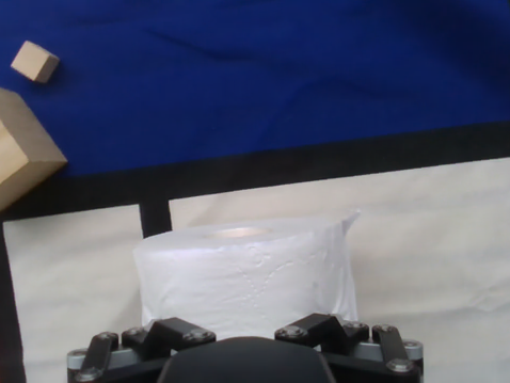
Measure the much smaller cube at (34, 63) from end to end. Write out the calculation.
True span ≈ 2.2 cm
Edge pixels: (26, 77), (43, 49)
Apparent span = √((43 - 26)² + (77 - 49)²) = 33 px
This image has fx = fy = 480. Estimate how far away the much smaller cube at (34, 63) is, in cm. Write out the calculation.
Distance = focal length × true span / apparent span = 480 × 2.2 / 33 = 32.0 cm
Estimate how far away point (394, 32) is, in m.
0.33
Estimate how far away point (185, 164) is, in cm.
34.1
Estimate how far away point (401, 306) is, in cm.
34.2
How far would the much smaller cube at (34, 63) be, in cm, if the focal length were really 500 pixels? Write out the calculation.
Distance = focal length × true span / apparent span = 500 × 2.2 / 33 = 33.3 cm
